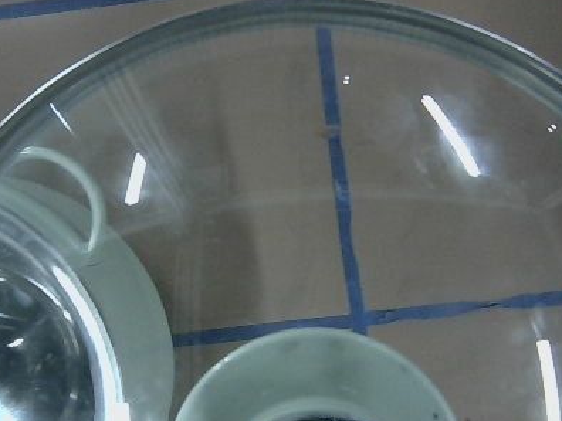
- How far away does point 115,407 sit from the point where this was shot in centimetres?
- 33.9 centimetres
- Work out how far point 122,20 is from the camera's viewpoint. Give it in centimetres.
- 45.6 centimetres
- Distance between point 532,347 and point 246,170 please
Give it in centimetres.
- 22.8 centimetres
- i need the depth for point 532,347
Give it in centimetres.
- 44.5 centimetres
